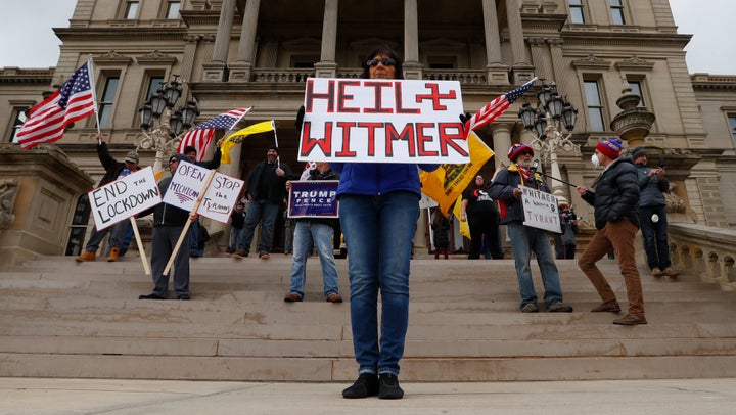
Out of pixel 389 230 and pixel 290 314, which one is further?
pixel 290 314

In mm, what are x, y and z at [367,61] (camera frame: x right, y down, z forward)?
(-4, -1043, 3070)

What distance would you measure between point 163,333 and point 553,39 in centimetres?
2375

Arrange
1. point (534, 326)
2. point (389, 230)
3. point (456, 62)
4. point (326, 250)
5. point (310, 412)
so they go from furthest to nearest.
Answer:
point (456, 62)
point (326, 250)
point (534, 326)
point (389, 230)
point (310, 412)

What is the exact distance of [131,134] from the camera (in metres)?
21.1

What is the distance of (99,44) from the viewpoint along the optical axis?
76.7ft

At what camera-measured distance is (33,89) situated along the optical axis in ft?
92.7

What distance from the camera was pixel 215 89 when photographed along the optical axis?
16.0 m

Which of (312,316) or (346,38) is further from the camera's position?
(346,38)

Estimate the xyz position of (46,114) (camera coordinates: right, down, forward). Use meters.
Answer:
(-5.42, -1.56, 7.22)

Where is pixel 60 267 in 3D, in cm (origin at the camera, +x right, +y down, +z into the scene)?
(-470, 91, 656)

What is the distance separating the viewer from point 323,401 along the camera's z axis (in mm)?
1895

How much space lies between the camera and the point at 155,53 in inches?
902

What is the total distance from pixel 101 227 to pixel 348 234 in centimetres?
470

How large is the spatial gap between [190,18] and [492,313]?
23916 millimetres

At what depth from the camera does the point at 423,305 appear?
4.82 meters

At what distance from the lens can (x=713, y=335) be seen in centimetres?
402

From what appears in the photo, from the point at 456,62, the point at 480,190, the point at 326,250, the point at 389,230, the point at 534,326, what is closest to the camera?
the point at 389,230

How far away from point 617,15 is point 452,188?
23.2 m

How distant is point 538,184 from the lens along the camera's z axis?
5.69m

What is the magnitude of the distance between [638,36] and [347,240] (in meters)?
27.2

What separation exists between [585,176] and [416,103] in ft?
61.6
